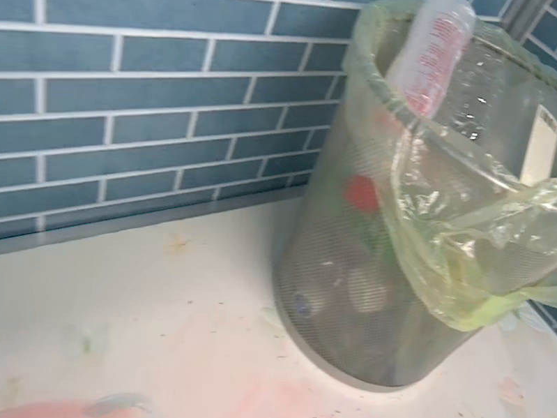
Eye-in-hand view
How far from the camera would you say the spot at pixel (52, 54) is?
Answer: 386 mm
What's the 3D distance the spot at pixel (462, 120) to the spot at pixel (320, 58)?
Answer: 175 mm
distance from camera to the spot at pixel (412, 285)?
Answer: 370 mm
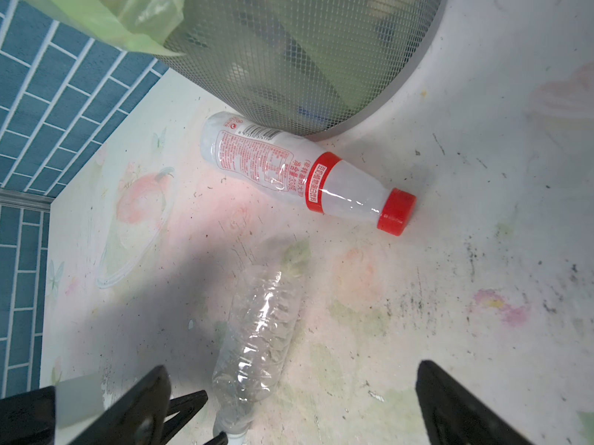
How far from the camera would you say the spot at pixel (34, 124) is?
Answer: 506 mm
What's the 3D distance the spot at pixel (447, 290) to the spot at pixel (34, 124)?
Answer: 757 mm
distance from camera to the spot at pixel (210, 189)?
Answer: 330 mm
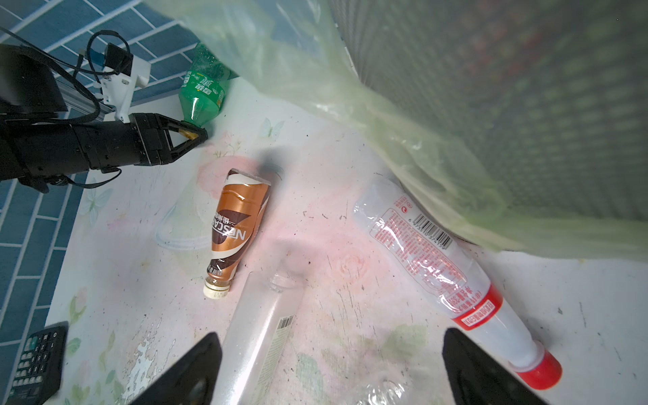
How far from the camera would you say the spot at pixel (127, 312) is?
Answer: 404 mm
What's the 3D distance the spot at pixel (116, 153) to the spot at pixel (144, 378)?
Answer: 324 mm
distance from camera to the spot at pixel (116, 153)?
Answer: 295 mm
